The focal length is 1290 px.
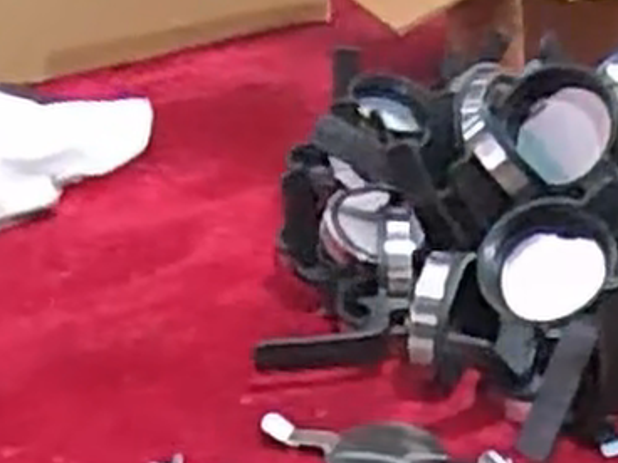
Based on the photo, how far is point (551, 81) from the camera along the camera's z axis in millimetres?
744

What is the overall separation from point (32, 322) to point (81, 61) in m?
0.895

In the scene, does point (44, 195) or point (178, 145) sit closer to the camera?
point (44, 195)

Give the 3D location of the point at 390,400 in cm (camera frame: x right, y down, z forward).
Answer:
(4.3, 9.0, 68.4)

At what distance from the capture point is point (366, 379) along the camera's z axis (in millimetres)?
697

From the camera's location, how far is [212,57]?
5.097 ft

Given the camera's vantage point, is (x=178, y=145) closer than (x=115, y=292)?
No

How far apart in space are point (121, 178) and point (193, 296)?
289mm

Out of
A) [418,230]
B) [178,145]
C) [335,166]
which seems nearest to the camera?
[418,230]

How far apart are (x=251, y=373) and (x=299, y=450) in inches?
3.68

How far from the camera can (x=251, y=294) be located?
0.843 m

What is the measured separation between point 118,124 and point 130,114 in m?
0.022

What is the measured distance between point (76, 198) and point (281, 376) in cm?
44.4

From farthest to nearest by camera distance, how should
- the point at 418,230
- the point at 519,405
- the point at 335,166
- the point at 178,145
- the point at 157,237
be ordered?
the point at 178,145 → the point at 157,237 → the point at 335,166 → the point at 418,230 → the point at 519,405

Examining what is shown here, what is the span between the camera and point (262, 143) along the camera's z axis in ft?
3.839

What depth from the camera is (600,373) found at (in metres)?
0.614

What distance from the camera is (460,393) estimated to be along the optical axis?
0.679 meters

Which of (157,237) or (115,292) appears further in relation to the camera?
(157,237)

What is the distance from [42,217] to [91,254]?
0.214 ft

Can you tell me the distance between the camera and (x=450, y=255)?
0.676 metres

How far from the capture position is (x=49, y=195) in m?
1.023

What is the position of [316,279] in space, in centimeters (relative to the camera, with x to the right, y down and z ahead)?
(0.5, 3.1, 82.6)

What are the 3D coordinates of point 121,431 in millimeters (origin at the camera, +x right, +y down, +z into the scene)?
(-96, 103, 673)
